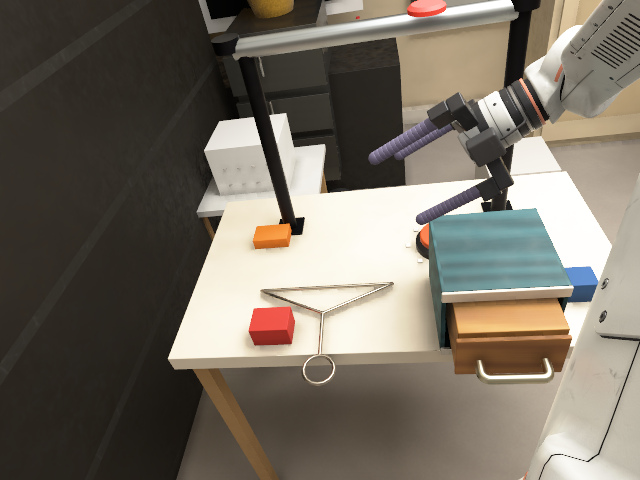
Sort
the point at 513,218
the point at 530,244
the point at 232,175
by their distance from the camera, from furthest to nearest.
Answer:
the point at 232,175 > the point at 513,218 > the point at 530,244

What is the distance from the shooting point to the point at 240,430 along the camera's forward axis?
1.179m

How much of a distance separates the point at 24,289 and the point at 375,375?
3.928 ft

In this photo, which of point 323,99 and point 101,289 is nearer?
point 101,289

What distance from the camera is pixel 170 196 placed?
1633 millimetres

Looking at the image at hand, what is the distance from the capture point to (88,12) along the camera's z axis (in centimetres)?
124.6

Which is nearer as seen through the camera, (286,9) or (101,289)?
(101,289)

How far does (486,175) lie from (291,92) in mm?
988

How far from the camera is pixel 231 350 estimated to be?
92.7 cm

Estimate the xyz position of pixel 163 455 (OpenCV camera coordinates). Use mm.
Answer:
(-510, 702, 1460)

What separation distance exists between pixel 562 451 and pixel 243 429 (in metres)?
1.181

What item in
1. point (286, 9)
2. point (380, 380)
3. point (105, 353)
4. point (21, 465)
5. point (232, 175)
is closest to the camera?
point (21, 465)

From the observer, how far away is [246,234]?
3.979ft

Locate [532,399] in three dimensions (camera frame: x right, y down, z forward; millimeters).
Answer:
(729, 547, 1538)

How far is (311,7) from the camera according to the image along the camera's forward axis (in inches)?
83.38

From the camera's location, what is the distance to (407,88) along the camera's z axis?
3033mm

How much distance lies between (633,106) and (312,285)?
2350mm

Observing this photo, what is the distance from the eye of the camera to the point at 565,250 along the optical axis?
3.229ft

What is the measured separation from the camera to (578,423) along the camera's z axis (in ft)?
0.433

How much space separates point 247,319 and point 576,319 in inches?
25.96

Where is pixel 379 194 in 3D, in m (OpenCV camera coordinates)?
(0.166, -0.127, 1.251)

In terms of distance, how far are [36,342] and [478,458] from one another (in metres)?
1.297

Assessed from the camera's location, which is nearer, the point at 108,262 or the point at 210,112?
the point at 108,262
